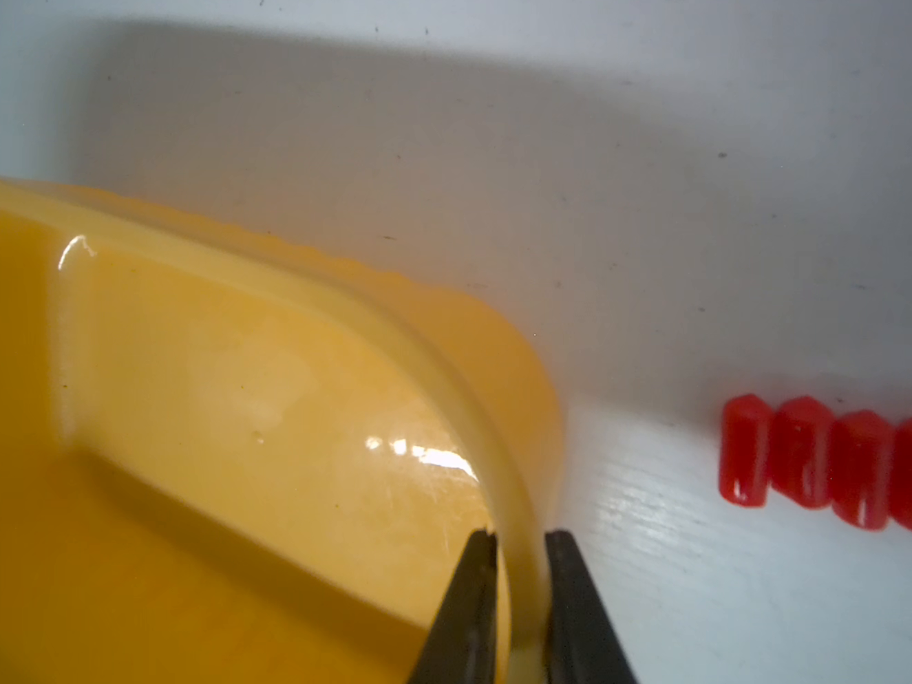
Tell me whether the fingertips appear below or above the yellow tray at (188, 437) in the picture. The fingertips appear below the yellow tray at (188, 437) in the picture.
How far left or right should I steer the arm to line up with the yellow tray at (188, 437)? About 129 mm left, I think.
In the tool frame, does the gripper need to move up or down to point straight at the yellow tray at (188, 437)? It's down in the gripper's frame.
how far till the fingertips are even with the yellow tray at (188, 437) About 78 mm.
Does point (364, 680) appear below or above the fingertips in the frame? Point (364, 680) appears below the fingertips in the frame.
